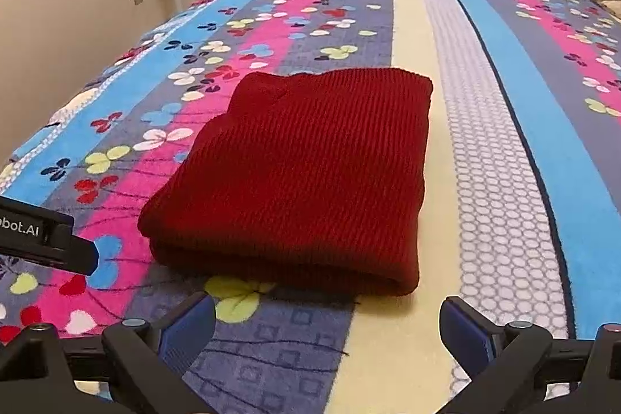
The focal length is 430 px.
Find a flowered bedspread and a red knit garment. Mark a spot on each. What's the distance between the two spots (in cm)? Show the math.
Flowered bedspread: at (589, 195), depth ≈ 47.6 cm
Red knit garment: at (301, 187), depth ≈ 38.4 cm
Difference in the image plane ≈ 35.8 cm
Depth difference = 47.6 − 38.4 = 9.2 cm
Straight-line distance = √(difference in the image plane² + depth difference²) = √(35.8² + 9.2²) = 37.0 cm
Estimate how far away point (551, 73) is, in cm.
76.8
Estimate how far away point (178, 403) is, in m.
0.061
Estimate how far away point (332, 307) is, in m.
0.371
